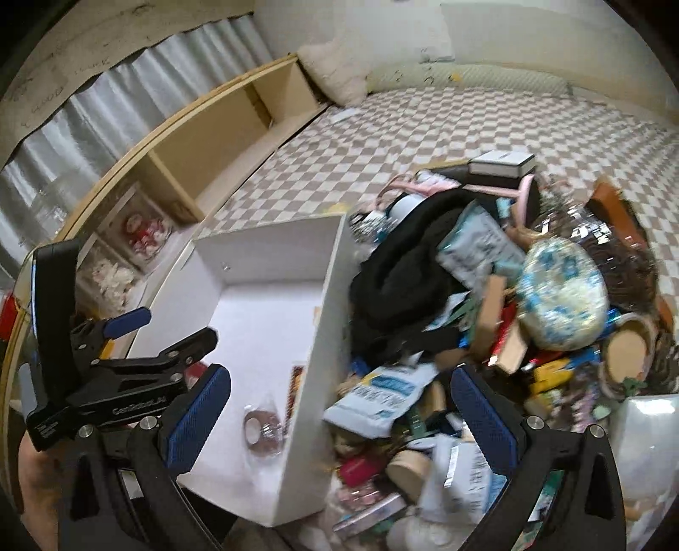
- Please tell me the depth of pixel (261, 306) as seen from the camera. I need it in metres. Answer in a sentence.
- Pixel (261, 306) appears at a camera distance of 0.386 metres.
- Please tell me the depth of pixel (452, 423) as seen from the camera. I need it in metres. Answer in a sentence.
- Pixel (452, 423) appears at a camera distance of 0.178 metres.
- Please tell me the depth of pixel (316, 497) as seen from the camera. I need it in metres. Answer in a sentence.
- Pixel (316, 497) appears at a camera distance of 0.179 metres.
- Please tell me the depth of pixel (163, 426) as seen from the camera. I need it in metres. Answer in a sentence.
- Pixel (163, 426) appears at a camera distance of 0.061 metres.
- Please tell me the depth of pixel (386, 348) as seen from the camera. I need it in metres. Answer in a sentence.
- Pixel (386, 348) appears at a camera distance of 0.234 metres.
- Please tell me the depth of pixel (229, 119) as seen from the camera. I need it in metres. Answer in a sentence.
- Pixel (229, 119) appears at a camera distance of 0.801 metres.
